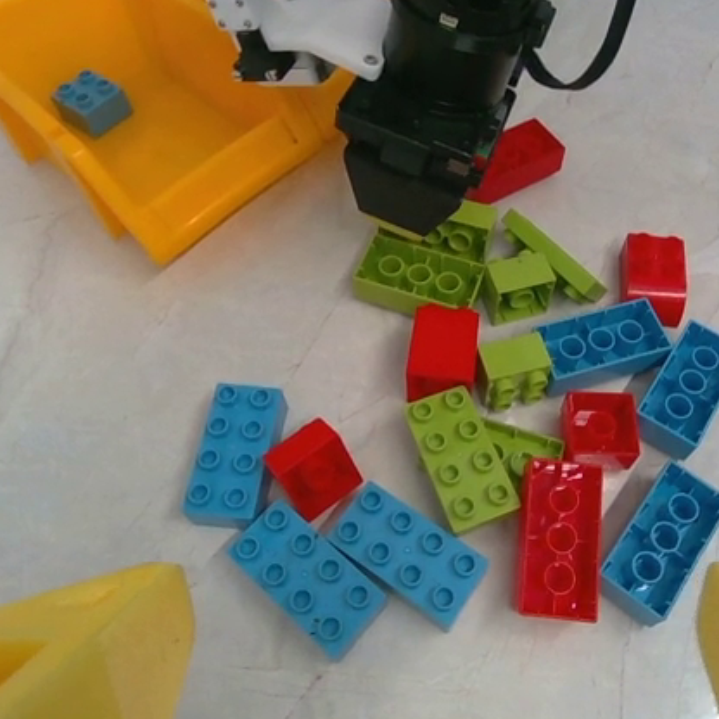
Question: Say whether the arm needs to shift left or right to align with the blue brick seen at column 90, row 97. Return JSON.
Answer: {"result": "left"}

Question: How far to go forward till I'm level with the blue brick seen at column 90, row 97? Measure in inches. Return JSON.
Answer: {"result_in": 14.6}

